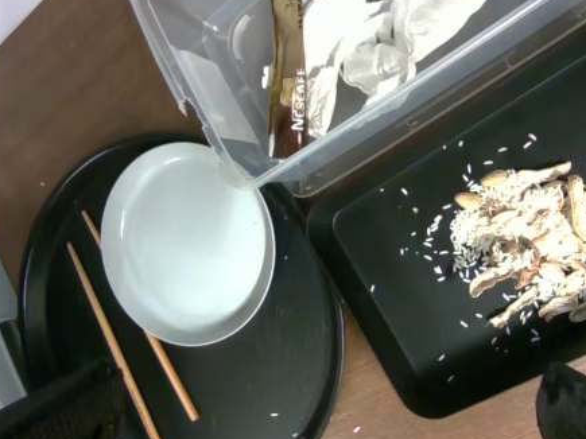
distance camera to the point at (542, 148): 0.312 m
distance the point at (542, 148) to the point at (507, 288): 0.109 m
depth at the point at (403, 8): 0.326 m
the point at (18, 43) range from camera: 0.510 m
sensor-to-point at (117, 20) distance: 0.459 m
